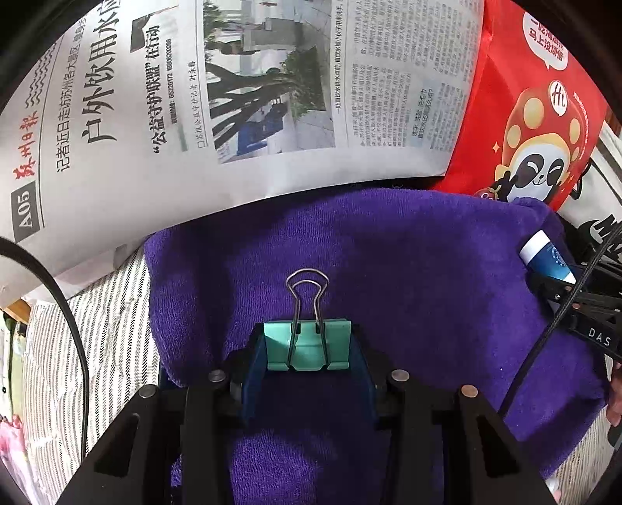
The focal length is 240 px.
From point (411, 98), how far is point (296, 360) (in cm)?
15.6

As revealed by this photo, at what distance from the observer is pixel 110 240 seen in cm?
6.7

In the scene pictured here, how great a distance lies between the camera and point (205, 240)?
0.127 meters

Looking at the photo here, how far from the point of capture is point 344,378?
0.113 metres

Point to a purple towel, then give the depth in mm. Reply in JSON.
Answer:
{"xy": [408, 272], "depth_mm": 146}

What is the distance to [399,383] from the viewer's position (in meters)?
0.068

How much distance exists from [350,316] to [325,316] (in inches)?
0.55

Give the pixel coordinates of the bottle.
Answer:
[546, 258]

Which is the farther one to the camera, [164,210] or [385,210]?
[385,210]

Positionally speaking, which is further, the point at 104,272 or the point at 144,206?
the point at 104,272

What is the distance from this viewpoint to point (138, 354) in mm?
122

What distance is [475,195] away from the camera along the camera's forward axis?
155 mm

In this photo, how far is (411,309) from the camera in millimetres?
133

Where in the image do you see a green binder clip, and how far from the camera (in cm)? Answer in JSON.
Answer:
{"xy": [307, 344], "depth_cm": 11.0}

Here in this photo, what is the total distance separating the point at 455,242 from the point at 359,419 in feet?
0.467

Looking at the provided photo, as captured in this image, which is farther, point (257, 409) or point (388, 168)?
point (388, 168)

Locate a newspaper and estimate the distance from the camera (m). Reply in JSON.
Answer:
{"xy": [194, 97], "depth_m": 0.076}

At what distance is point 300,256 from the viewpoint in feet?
0.480

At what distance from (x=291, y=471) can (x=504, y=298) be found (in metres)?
0.183

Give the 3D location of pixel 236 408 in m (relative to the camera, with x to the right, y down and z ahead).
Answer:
(-0.022, 0.043, 0.063)

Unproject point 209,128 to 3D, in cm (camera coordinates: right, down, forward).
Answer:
(-4.3, -6.2, 8.6)
